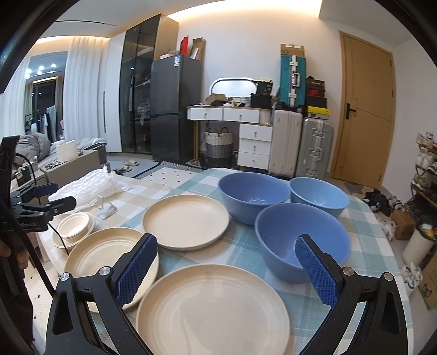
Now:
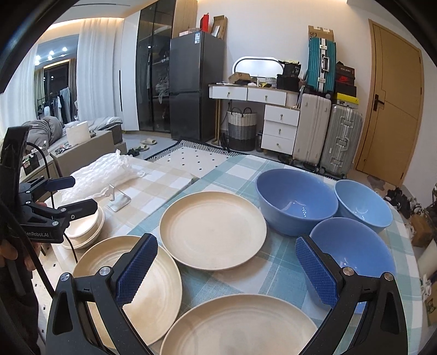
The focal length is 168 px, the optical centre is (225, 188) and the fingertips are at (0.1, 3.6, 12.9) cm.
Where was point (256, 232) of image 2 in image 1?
[221, 223]
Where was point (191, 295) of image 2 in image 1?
[166, 270]
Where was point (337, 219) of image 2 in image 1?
[288, 204]
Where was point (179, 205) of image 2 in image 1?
[158, 206]
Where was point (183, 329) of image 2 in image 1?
[157, 296]
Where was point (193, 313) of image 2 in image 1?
[167, 280]
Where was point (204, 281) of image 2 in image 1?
[178, 260]
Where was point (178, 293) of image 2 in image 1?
[154, 271]
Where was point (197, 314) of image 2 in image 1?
[171, 281]
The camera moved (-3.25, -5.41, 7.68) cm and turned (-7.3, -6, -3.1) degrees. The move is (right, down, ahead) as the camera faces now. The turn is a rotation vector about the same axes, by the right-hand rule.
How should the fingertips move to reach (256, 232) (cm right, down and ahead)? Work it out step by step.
Same point in image 1: (221, 223)
Lens distortion: small
Corrected for the turn = (221, 223) rotated by (7.3, 6, 3.1) degrees = (237, 201)
Parallax in y = 201 - 232 = -31 px
Pixels from centre = 201 - 188 = 13 px
Depth = (focal length · move down - pixels from centre · move ahead) / parallax = (168 · (-5.41) - 13 · 7.68) / (-31) = (-908.88 - 99.84) / (-31) = -1008.72 / (-31) = 32.5 cm
Right of the camera ≈ 6.2 cm
Down from the camera ≈ 8.9 cm
From the fingertips = (right, down, depth) - fingertips = (6.2, 8.9, 32.5) - (0.1, 3.6, 12.9) = (6.1, 5.3, 19.6) cm
Between the fingers? no
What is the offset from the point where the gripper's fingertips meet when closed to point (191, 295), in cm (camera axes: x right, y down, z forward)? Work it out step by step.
Same point in image 1: (166, 270)
Lens distortion: too large to triangulate
Estimated depth ≈ 21.5 cm
Right of the camera ≈ -5.2 cm
Down from the camera ≈ 16.3 cm
From the fingertips = (right, down, depth) - fingertips = (-5.2, 16.3, 21.5) - (0.1, 3.6, 12.9) = (-5.3, 12.7, 8.6) cm
Between the fingers? no
